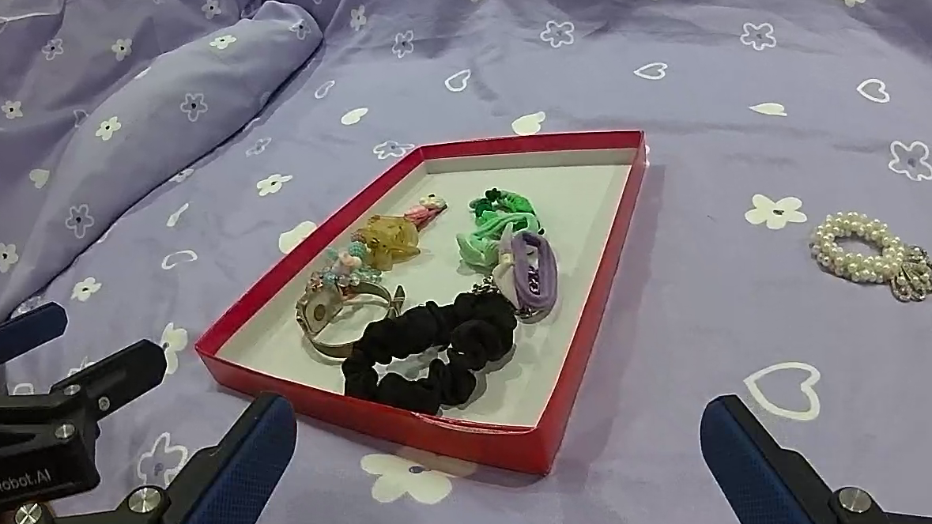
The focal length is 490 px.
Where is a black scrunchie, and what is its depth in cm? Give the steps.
Location: (477, 328)
Endpoints: (344, 384), (513, 333)
Size in pixels = sqrt((513 - 344)**2 + (384 - 333)**2) = 177 px
Real size ~ 8.0 cm
Depth = focal length * real size / size in pixels = 490 * 8.0 / 177 = 22.1 cm
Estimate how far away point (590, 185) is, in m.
0.366
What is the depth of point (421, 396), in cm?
20.0
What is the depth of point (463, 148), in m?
0.440
